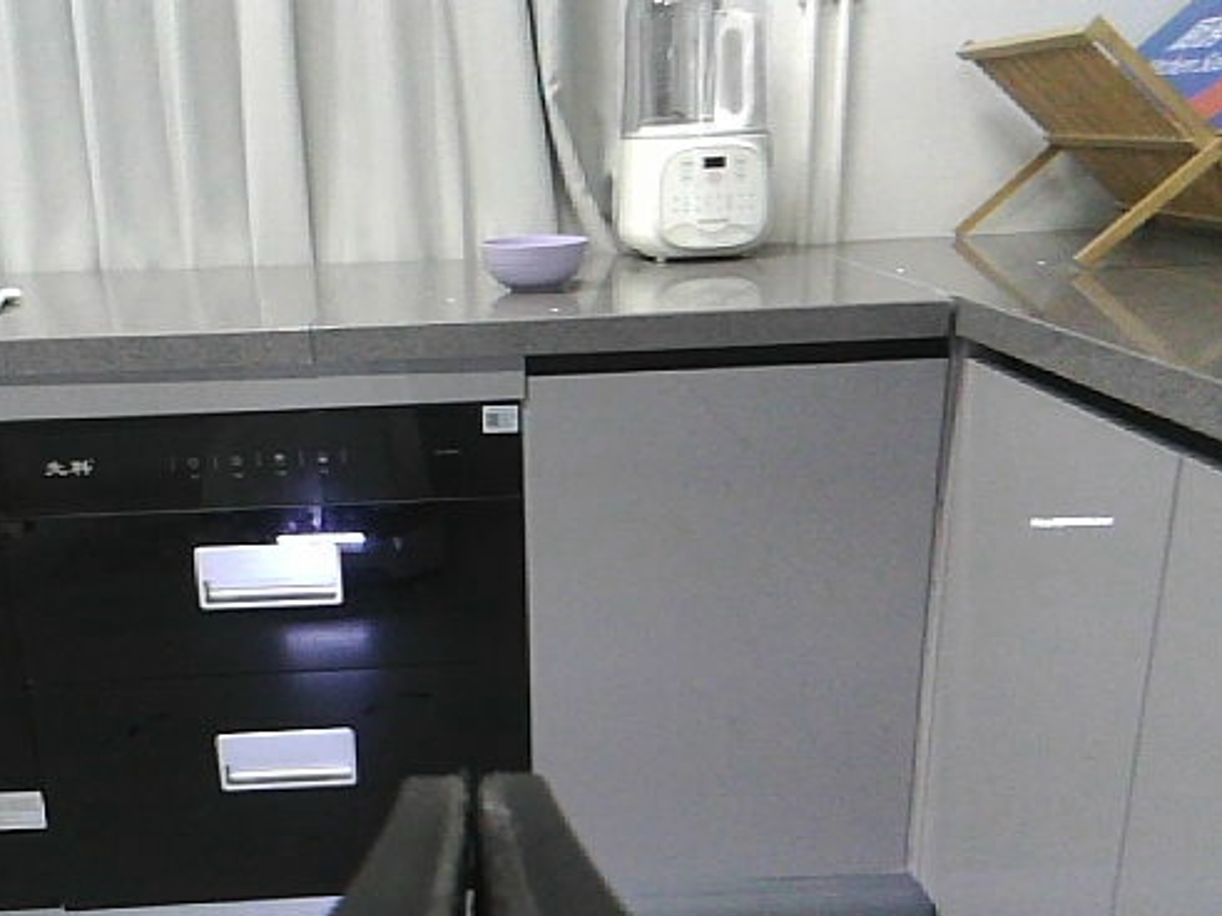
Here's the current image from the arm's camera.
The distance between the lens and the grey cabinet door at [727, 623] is 4.8 feet.
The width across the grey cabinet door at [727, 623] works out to 1.5 feet.
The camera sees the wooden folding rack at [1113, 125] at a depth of 5.2 feet.
